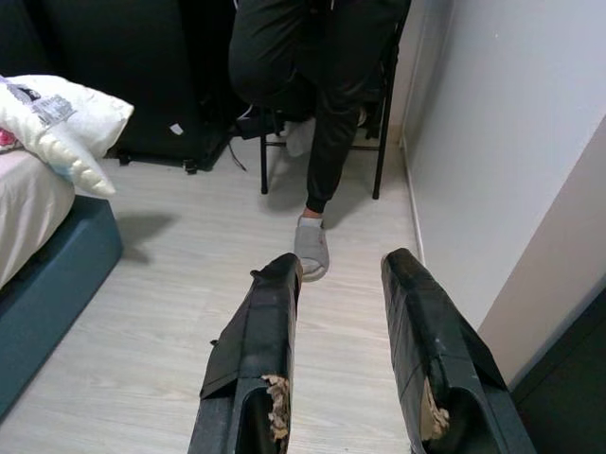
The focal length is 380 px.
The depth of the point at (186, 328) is 0.95 m.
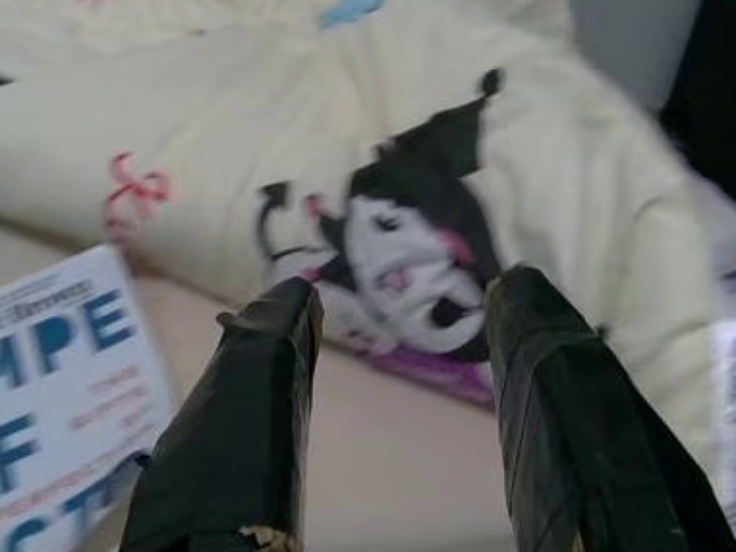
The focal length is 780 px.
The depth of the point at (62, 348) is 0.46 m.
